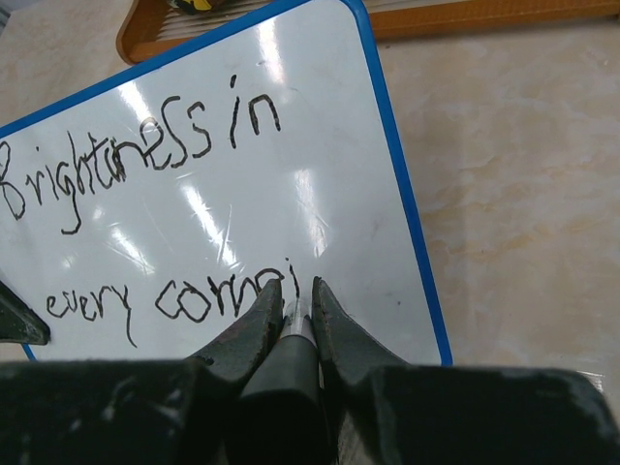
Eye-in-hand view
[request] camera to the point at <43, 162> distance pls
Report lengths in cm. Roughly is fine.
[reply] The point at <43, 162> sits about 23 cm away.
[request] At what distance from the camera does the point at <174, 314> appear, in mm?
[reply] 239 mm from the camera.
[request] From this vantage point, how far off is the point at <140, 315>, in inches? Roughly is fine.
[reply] About 10 in from the camera.
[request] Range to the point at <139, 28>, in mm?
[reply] It's 454 mm away.
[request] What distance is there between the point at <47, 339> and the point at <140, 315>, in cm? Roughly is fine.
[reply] About 9 cm.
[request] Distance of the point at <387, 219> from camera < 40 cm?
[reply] yes
